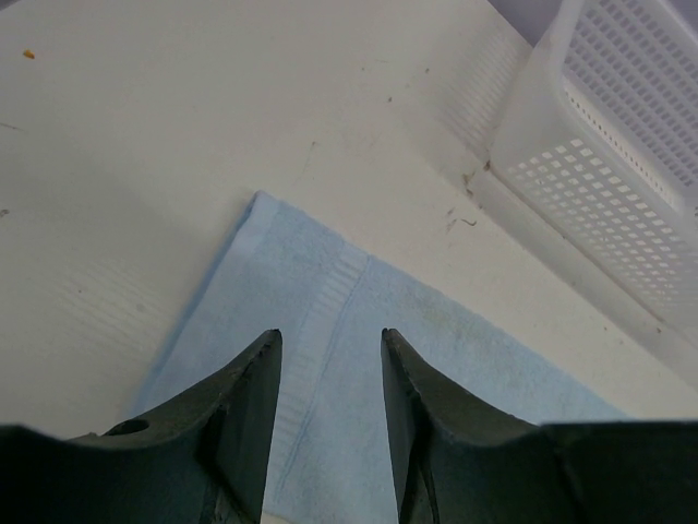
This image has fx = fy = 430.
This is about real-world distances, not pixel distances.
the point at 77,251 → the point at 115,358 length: 5.8 centimeters
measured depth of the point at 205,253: 24.6 centimeters
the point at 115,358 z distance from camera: 21.1 centimeters
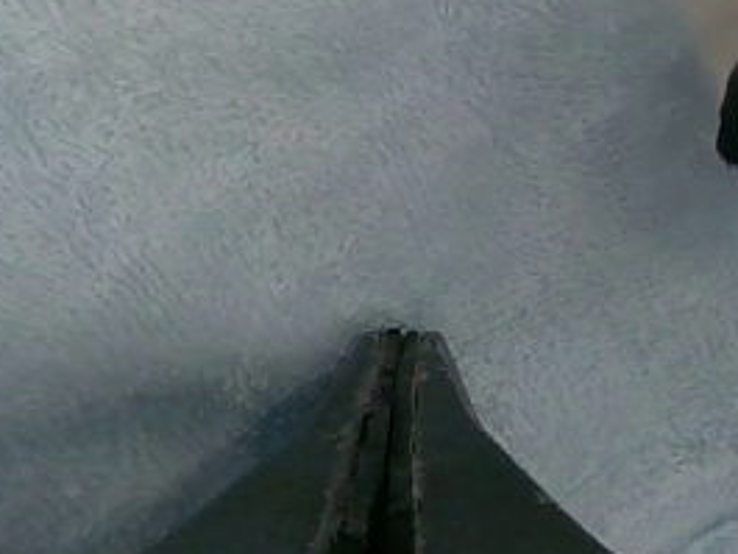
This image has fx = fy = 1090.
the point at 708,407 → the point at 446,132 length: 6.3 centimeters
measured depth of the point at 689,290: 17.1 centimeters
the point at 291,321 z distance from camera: 14.5 centimeters
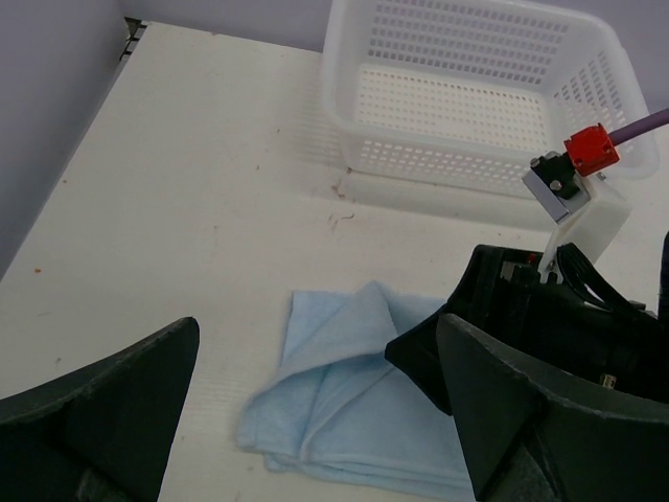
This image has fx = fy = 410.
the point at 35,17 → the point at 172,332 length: 48.5 centimeters
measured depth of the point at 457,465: 34.1 centimeters
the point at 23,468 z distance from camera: 6.4 centimeters
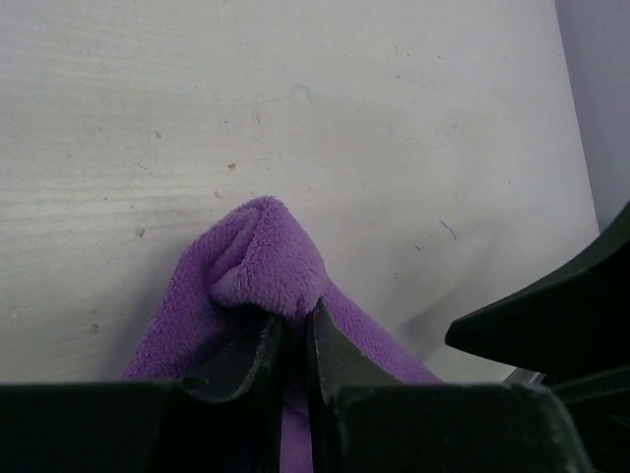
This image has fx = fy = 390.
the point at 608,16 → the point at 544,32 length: 14.6 centimeters
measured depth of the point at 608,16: 57.5 centimeters
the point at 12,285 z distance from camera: 11.5 centimeters
